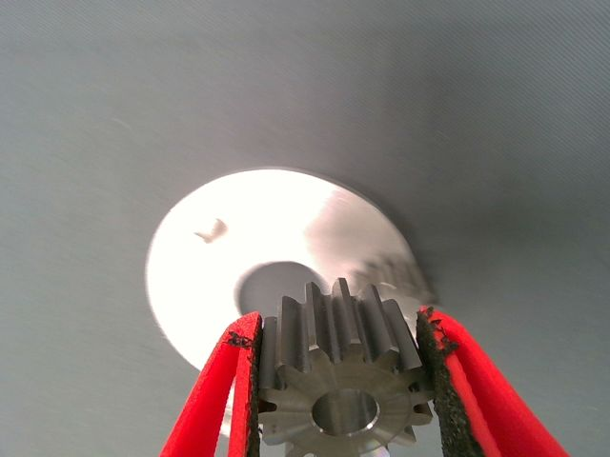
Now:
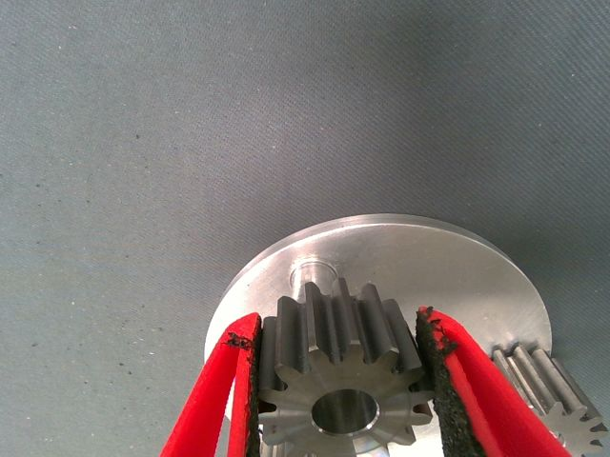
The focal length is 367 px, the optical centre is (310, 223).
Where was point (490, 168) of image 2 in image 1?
[391, 209]
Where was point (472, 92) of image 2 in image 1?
[372, 162]
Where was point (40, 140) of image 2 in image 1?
[107, 199]
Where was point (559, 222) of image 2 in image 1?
[445, 243]
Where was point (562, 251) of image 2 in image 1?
[451, 263]
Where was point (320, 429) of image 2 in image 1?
moved
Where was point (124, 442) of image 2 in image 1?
[154, 412]
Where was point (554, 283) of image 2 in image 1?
[450, 285]
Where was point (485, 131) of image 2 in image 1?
[384, 186]
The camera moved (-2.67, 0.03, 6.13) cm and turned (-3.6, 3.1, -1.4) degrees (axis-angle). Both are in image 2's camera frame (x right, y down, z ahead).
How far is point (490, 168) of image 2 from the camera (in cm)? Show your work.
In image 1: (391, 209)
Lens distortion: small
Corrected for the turn = (391, 209) rotated by (3.6, -3.1, 1.4) degrees = (371, 188)
Shift in x = 371 - 490 = -119 px
Pixels from centre = 371 - 310 = 61 px
Depth = (focal length * move right - pixels from centre * move ahead) / shift = (367 * (-2.67) - 61 * 6.13) / (-119) = (-979.89 - 373.93) / (-119) = -1353.82 / (-119) = 11.4 cm
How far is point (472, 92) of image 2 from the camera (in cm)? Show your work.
In image 1: (372, 162)
Lens distortion: small
Corrected for the turn = (372, 162) rotated by (3.6, -3.1, 1.4) degrees = (354, 140)
Shift in x = 354 - 472 = -118 px
Pixels from centre = 354 - 310 = 44 px
Depth = (focal length * move right - pixels from centre * move ahead) / shift = (367 * (-2.67) - 44 * 6.13) / (-118) = (-979.89 - 269.72) / (-118) = -1249.61 / (-118) = 10.6 cm
